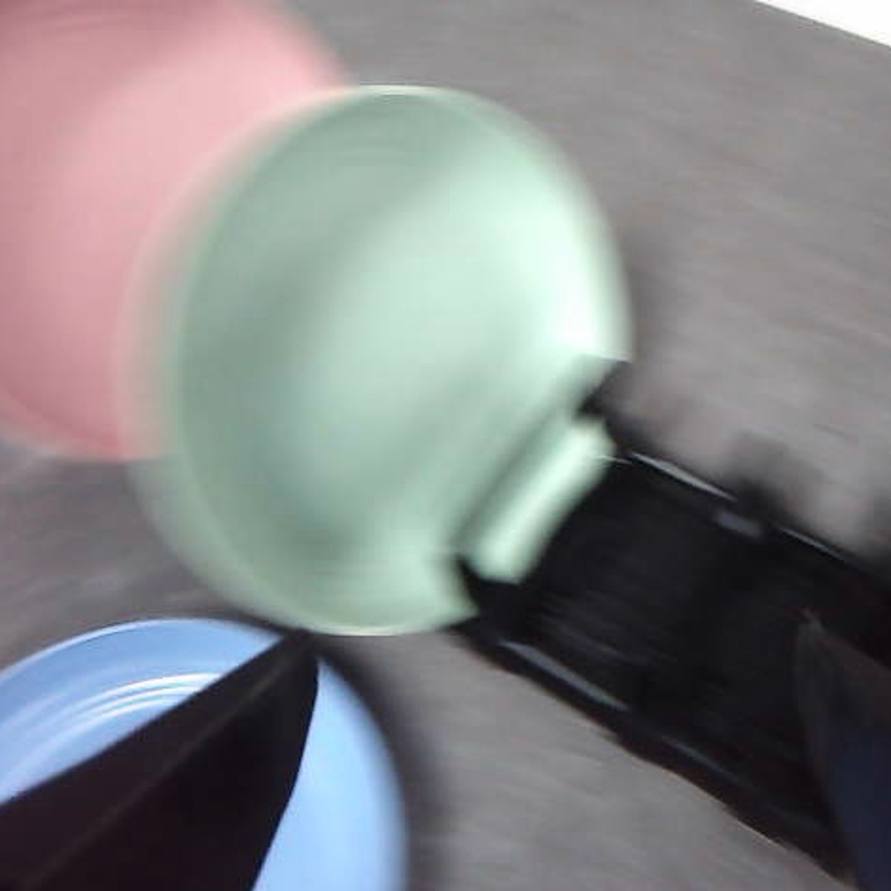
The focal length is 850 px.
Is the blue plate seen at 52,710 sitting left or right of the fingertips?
left
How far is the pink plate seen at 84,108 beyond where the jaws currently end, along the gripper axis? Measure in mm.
284 mm
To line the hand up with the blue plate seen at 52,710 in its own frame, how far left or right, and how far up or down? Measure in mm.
left by 204 mm, down by 150 mm
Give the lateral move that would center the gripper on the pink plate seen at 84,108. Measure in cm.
left by 19.9 cm
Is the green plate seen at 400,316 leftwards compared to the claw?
yes
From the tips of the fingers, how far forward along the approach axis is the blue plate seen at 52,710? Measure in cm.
18.1 cm
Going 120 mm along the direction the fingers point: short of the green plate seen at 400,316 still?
yes
